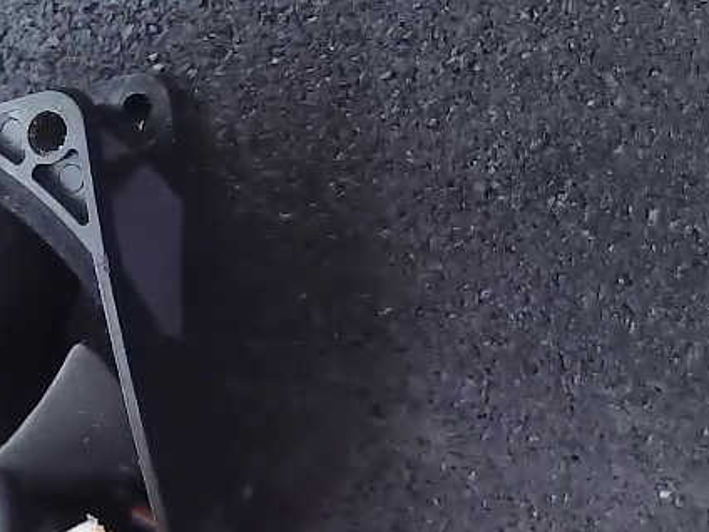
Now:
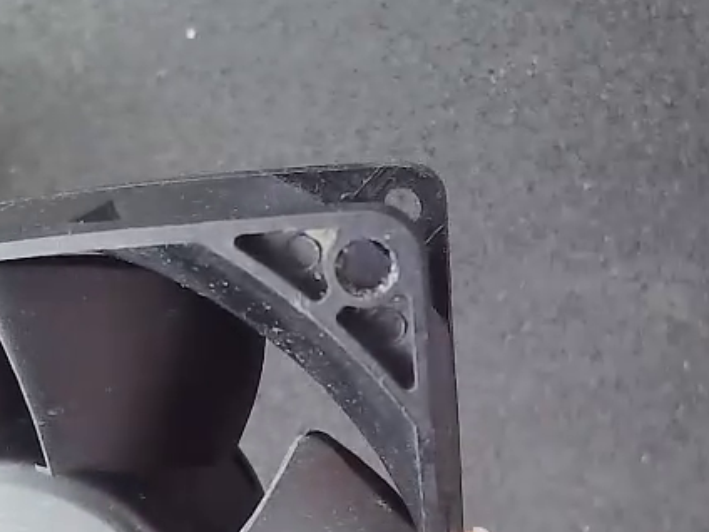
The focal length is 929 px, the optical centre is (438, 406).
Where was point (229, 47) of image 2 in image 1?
out of view
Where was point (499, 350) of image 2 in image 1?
hidden
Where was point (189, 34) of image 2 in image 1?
out of view
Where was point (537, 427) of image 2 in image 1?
out of view
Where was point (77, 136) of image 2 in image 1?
out of view
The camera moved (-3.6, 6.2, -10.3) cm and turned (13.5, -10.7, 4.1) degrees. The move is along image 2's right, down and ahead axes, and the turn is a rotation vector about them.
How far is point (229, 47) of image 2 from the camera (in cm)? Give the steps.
Same point in image 1: out of view, so can't triangulate
Depth ≈ 23.8 cm
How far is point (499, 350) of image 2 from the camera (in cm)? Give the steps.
Same point in image 1: hidden, so can't triangulate
Depth ≈ 24.1 cm
